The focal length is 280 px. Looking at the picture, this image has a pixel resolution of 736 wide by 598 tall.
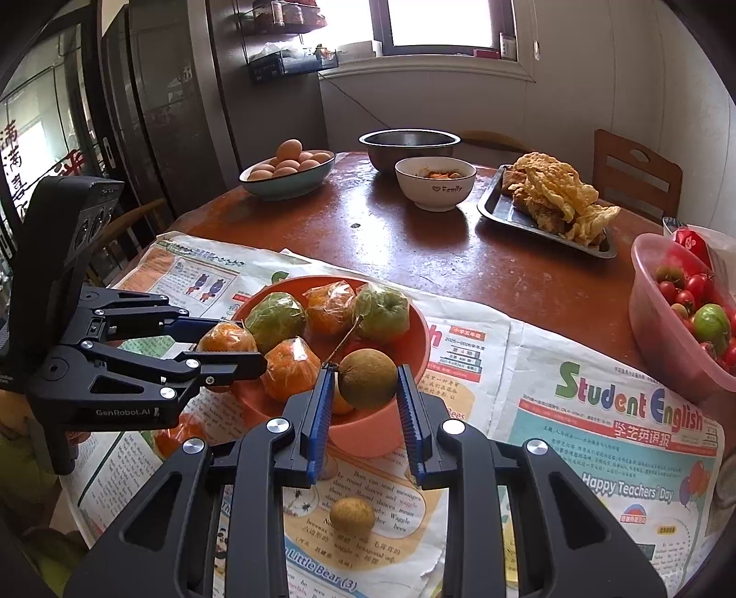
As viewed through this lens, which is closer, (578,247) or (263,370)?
(263,370)

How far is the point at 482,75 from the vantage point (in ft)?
2.438

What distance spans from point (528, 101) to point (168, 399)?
1264 millimetres

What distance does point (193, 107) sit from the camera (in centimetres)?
58.1

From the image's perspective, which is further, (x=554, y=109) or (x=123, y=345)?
(x=554, y=109)

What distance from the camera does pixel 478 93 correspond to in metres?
0.805

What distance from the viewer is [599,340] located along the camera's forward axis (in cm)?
19.0

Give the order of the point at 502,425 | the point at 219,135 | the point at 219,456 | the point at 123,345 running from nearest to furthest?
the point at 219,456 → the point at 502,425 → the point at 123,345 → the point at 219,135

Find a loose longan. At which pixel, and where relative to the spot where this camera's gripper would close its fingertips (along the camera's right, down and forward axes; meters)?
[351, 515], offset (-0.008, 0.071, -0.015)

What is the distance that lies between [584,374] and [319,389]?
0.199 metres

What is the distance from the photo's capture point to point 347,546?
0.377 feet

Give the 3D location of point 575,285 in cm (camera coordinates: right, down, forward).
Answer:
(22.7, -2.0, 24.2)

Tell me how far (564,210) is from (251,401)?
0.384m

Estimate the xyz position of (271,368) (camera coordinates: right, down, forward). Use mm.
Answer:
(-58, 40, 166)

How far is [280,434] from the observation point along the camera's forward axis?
2.92 inches

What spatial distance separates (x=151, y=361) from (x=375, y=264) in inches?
9.13

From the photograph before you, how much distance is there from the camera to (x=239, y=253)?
0.326 m

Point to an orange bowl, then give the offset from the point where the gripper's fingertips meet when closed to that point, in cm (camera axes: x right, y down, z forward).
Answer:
(422, 330), offset (3.9, -1.8, 6.2)

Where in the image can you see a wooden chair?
[637,177]

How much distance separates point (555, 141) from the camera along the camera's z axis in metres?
0.789

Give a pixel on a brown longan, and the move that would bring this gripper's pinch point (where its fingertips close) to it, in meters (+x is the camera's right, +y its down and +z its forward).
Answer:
[368,376], offset (0.000, -0.008, -0.022)
